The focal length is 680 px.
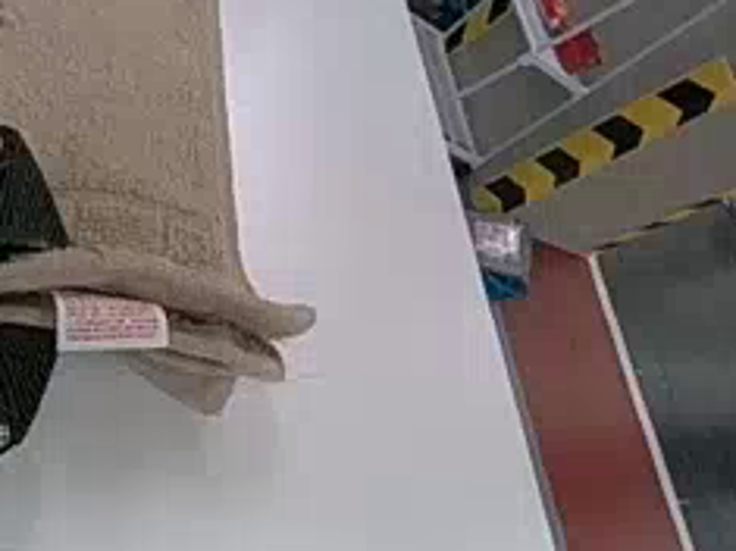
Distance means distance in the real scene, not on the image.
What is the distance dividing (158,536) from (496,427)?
19.7 cm

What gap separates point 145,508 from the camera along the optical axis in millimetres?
194

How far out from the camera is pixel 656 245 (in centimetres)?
395.3

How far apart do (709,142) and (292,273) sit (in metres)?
2.180

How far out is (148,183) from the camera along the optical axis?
0.782 feet

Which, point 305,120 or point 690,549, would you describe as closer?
point 305,120

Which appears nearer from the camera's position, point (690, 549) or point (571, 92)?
point (571, 92)

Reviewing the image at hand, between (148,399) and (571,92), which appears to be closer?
(148,399)

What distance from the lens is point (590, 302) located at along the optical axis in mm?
2967

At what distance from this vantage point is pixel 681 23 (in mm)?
1977

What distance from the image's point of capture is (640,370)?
308.1cm

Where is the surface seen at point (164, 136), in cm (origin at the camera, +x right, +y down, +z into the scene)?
(-7.8, -5.3, 25.3)

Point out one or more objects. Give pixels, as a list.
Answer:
- white label (114, 324)

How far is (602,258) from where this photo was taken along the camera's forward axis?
10.750ft

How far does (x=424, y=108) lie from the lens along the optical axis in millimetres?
423

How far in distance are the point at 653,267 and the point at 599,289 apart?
86.3 centimetres

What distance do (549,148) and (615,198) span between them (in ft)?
1.259

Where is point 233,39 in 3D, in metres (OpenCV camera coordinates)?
(-0.063, -0.109, 0.311)
